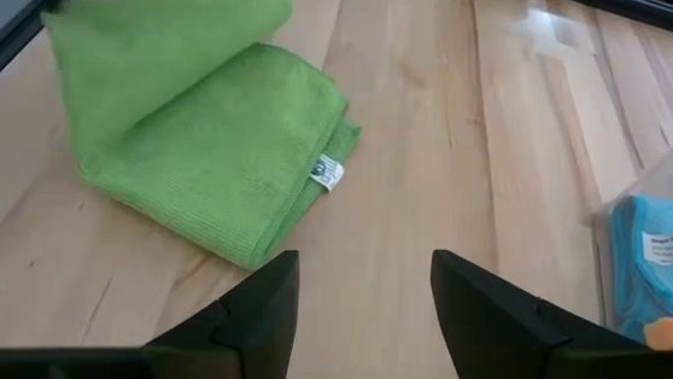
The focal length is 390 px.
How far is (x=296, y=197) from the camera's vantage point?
0.24m

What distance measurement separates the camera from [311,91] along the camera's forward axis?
0.939 feet

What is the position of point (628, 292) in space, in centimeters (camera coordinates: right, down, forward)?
(17.9, 6.3, 23.7)

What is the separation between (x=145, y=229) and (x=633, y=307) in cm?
28.2

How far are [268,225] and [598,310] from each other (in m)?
0.21

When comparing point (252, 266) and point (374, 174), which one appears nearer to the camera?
point (252, 266)

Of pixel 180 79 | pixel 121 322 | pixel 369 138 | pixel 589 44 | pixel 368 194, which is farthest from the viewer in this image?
pixel 589 44

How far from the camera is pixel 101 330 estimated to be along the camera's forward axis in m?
0.18

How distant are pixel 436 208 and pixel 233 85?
160 mm

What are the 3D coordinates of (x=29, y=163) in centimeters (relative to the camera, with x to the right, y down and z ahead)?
(-16.9, -1.4, 21.3)

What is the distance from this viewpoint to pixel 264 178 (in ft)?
0.78

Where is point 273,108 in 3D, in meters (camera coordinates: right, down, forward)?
(-0.044, -0.056, 0.271)

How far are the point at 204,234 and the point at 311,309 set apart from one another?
0.226ft

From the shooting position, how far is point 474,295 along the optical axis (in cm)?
8.0

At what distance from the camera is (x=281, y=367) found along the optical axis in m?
0.08

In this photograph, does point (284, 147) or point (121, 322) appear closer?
point (121, 322)

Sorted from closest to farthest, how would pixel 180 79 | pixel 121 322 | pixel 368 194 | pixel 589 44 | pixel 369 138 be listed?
pixel 121 322, pixel 180 79, pixel 368 194, pixel 369 138, pixel 589 44

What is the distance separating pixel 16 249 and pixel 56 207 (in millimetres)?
27

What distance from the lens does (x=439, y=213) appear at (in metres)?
0.26

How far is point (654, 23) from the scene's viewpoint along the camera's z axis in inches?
19.27

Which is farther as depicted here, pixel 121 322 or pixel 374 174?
pixel 374 174

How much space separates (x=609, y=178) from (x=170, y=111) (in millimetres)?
336

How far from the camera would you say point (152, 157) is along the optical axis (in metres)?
0.23
